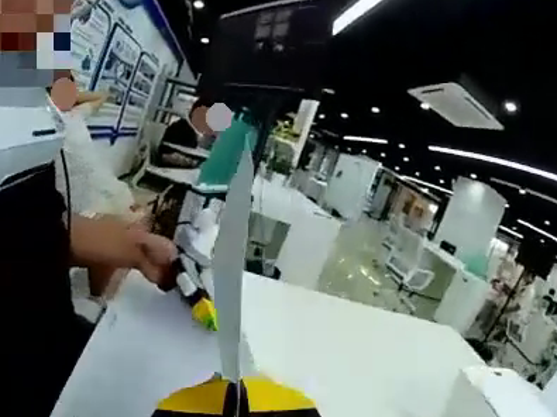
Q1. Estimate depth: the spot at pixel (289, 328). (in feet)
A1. 2.0

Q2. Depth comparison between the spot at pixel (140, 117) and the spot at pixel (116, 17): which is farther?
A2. spot at pixel (140, 117)

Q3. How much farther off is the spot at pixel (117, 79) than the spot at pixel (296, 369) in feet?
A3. 7.1

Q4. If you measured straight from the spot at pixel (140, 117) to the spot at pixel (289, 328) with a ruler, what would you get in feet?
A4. 13.9

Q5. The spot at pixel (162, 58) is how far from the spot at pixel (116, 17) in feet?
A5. 6.6

